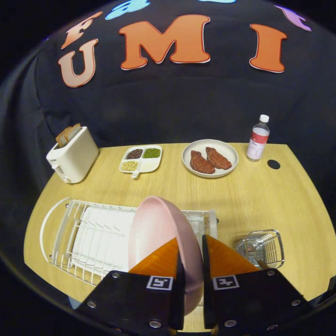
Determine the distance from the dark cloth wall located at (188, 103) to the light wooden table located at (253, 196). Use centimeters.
Approximately 44.1 cm
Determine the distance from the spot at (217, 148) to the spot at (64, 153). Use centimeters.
Approximately 53.2 cm
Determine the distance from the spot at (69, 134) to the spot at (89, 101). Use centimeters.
Approximately 24.9 cm
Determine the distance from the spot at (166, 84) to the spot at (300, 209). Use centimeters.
Approximately 65.0 cm
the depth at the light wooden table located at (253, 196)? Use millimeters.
Approximately 367 mm
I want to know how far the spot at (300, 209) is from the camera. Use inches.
Approximately 11.5 in
